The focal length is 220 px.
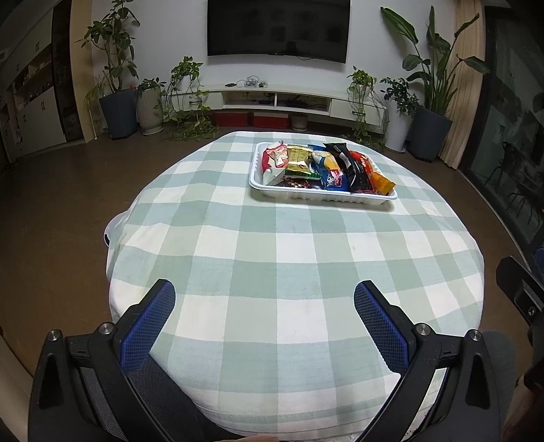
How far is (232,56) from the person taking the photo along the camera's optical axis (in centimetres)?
168.5

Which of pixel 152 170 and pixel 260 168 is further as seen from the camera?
pixel 152 170

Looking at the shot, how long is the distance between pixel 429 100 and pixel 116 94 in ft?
10.203

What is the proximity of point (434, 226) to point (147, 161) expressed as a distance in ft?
5.934

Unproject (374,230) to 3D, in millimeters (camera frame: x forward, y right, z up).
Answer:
(325, 166, -16)

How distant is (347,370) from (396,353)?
14.8cm

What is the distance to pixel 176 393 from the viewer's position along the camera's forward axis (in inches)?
5.83

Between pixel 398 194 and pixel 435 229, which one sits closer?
pixel 435 229

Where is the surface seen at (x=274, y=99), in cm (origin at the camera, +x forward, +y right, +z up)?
(183.2, 2.8, 114.5)

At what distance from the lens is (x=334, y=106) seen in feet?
5.543

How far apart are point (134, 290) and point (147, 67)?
97.44 inches

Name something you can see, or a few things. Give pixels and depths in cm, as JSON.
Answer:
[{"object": "white tray", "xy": [323, 195], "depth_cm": 36.5}, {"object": "green-and-white checked cloth", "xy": [292, 248], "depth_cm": 29.1}]

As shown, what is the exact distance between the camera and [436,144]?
1.683 m

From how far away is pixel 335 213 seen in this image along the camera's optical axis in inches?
13.84

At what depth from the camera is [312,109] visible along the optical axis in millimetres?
1822

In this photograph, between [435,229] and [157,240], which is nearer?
[157,240]

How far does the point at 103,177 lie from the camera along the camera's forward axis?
133.4 cm

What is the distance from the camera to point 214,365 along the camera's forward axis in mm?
171
